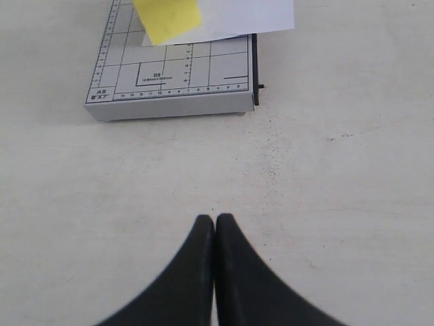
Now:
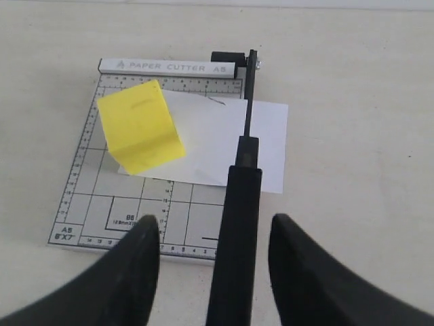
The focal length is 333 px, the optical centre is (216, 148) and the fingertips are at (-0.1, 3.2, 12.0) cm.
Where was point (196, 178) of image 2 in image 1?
[213, 37]
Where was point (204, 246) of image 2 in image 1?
[226, 83]
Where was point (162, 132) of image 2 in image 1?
out of view
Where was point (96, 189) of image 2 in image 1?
[124, 60]
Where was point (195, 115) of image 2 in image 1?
out of view
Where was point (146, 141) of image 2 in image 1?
out of view
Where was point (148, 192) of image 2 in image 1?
[170, 55]
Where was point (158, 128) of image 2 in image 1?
out of view
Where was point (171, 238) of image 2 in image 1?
[195, 83]
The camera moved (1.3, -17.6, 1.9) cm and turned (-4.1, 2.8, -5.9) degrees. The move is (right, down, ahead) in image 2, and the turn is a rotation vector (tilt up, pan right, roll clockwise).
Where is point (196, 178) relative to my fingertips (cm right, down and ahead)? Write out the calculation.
Match in image 1: (213, 37)
Lens distortion: small
Corrected for the turn = (213, 37) rotated by (4.1, -2.8, 5.9) degrees = (209, 9)
Parallax in y = 9 - 178 = -169 px
Pixels from centre = 9 - 148 = -139 px
Depth = (focal length * move down - pixels from centre * move ahead) / parallax = (333 * (-17.6) - (-139) * 1.9) / (-169) = (-5860.8 - (-264.1)) / (-169) = -5596.7 / (-169) = 33.1 cm
Right of the camera = (x - centre x) * depth / focal length = (196 - 216) * 33.1 / 333 = -2.0 cm
Down from the camera = (y - centre y) * depth / focal length = (178 - 148) * 33.1 / 333 = 3.0 cm
From the fingertips = (right, down, depth) - fingertips = (-2.0, 3.0, 33.1) - (-0.1, 3.2, 12.0) = (-1.9, -0.2, 21.1) cm
Between the fingers? no
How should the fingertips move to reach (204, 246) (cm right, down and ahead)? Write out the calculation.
Match in image 1: (226, 83)
Lens distortion: small
Corrected for the turn = (226, 83) rotated by (4.1, -2.8, 5.9) degrees = (218, 59)
Parallax in y = 59 - 246 = -187 px
Pixels from centre = 59 - 148 = -89 px
Depth = (focal length * move down - pixels from centre * move ahead) / parallax = (333 * (-17.6) - (-89) * 1.9) / (-187) = (-5860.8 - (-169.1)) / (-187) = -5691.7 / (-187) = 30.4 cm
Right of the camera = (x - centre x) * depth / focal length = (204 - 216) * 30.4 / 333 = -1.1 cm
Down from the camera = (y - centre y) * depth / focal length = (246 - 148) * 30.4 / 333 = 8.9 cm
From the fingertips = (right, down, depth) - fingertips = (-1.1, 8.9, 30.4) - (-0.1, 3.2, 12.0) = (-1.0, 5.7, 18.4) cm
Between the fingers? no
